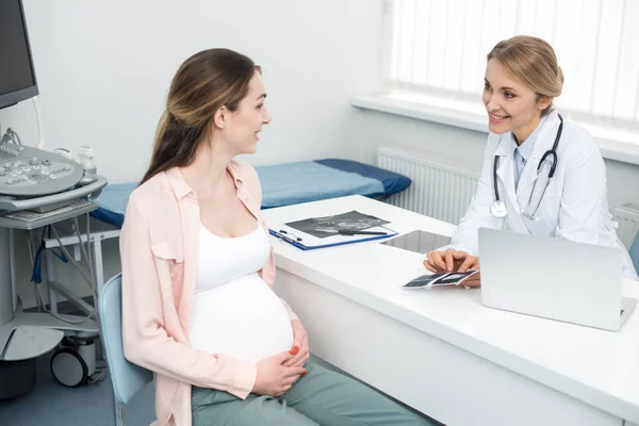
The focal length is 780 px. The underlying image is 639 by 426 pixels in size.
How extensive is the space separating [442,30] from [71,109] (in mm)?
1740

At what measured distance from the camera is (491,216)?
214 cm

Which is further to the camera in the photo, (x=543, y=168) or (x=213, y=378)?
(x=543, y=168)

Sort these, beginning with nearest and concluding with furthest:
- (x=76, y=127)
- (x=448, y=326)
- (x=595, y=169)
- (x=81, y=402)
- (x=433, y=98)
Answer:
(x=448, y=326)
(x=595, y=169)
(x=81, y=402)
(x=76, y=127)
(x=433, y=98)

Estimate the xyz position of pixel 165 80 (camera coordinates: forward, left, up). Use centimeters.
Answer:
(342, 67, 58)

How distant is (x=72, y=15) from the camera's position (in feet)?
10.2

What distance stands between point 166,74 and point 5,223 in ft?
4.58

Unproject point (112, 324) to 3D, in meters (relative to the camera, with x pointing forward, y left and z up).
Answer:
(1.52, 0.40, -0.22)

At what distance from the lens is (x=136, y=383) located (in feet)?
5.11

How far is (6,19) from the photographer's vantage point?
251cm

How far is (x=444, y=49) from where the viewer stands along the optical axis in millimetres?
3727

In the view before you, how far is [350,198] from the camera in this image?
247 centimetres

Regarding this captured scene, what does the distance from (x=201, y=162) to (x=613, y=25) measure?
1.93 metres

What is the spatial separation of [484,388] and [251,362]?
0.48 meters

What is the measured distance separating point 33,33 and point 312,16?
1.36 metres

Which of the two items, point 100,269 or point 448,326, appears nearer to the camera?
point 448,326

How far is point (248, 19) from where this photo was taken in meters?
3.61

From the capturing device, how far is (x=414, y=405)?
166 centimetres

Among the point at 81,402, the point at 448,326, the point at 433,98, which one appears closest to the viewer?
the point at 448,326

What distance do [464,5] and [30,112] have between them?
1956 millimetres

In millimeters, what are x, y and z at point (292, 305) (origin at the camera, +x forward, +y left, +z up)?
(1970, 68, -232)

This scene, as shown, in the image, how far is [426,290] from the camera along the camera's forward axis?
171cm

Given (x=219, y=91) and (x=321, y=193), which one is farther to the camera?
(x=321, y=193)
